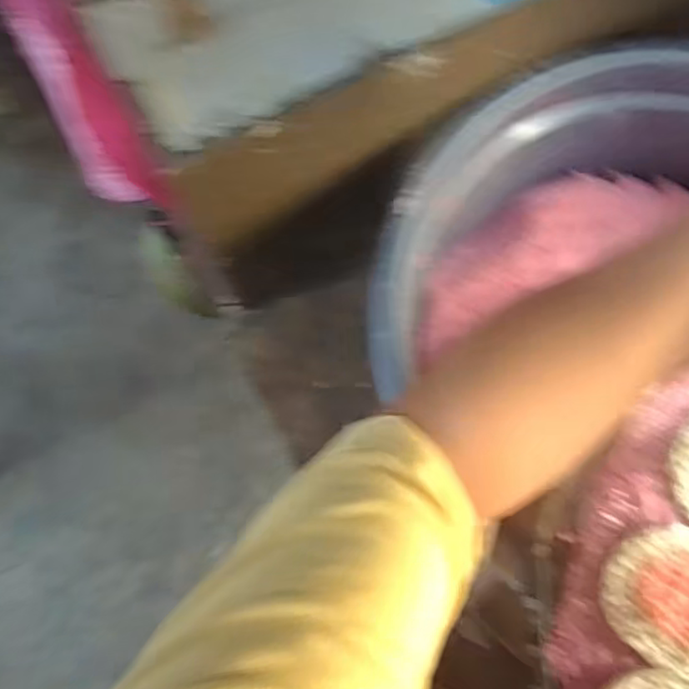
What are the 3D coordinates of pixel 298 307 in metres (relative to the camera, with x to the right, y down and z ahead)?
(-0.039, -0.031, 0.581)

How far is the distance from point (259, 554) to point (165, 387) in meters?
1.20

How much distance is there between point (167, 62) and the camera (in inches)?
15.59

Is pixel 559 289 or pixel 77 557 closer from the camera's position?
pixel 559 289

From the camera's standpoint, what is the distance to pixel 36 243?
4.978 feet

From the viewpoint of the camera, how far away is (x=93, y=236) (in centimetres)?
154.0

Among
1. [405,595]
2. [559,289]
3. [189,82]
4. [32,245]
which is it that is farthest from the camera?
[32,245]

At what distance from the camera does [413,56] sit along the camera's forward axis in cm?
40.0

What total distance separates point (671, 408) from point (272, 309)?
332 mm

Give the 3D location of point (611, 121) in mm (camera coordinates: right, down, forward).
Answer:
(228, -189, 555)

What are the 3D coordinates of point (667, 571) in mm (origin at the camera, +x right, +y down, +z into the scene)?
(187, 131, 352)

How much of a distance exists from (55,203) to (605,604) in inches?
58.83

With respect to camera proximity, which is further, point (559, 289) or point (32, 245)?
point (32, 245)

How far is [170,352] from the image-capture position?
138.1 centimetres

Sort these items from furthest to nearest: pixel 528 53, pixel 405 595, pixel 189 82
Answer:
pixel 528 53 > pixel 189 82 > pixel 405 595

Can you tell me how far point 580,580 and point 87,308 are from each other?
1378 millimetres

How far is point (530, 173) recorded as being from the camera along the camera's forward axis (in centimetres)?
58.4

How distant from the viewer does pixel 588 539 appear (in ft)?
1.20

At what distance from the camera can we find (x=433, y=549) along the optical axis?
0.23 m

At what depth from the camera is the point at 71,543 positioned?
4.257 ft

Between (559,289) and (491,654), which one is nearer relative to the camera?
(559,289)

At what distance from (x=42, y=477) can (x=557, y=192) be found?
1239 millimetres

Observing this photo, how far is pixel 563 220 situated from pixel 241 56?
0.30 metres
